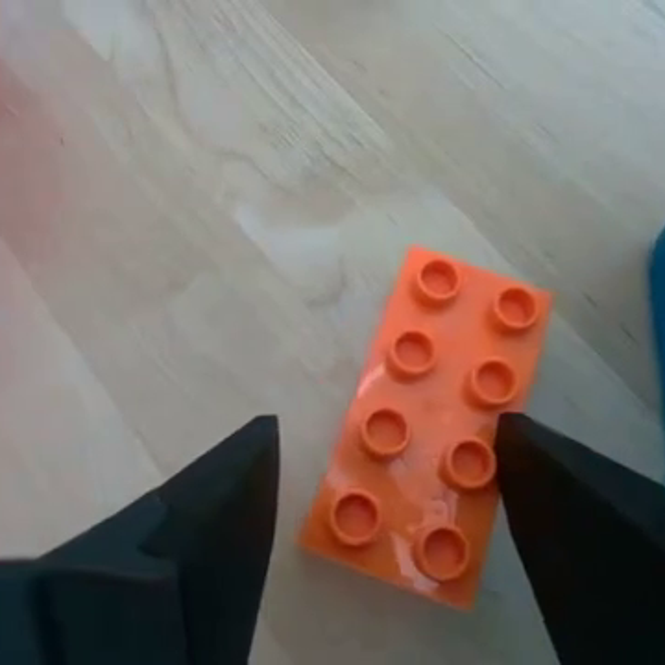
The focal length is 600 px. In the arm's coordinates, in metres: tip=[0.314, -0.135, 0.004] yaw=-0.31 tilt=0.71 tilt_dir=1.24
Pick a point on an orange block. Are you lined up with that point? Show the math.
Orange block: pixel (435, 429)
Where the gripper would land if lowered straight down: (387, 438)
Error right in the picture ≈ 0.008 m
Error up in the picture ≈ 0.001 m
Picture right, in the arm's axes = (cos(yaw), sin(yaw)) = (cos(-0.31), sin(-0.31)) = (0.952, -0.305)
Picture up, in the arm's axes = (-sin(yaw), cos(yaw)) = (0.305, 0.952)
Move = error right · picture right + error up · picture up = 0.008 · (0.952, -0.305) + 0.001 · (0.305, 0.952) = (0.008, -0.001) m
Goal = tip + move = (0.314, -0.135) + (0.008, -0.001) = (0.322, -0.136) m
Length of the move = √(0.008² + (-0.001)²) = 0.008 m
Lined up (within 0.02 m)? 0.008 < 0.02, so yes
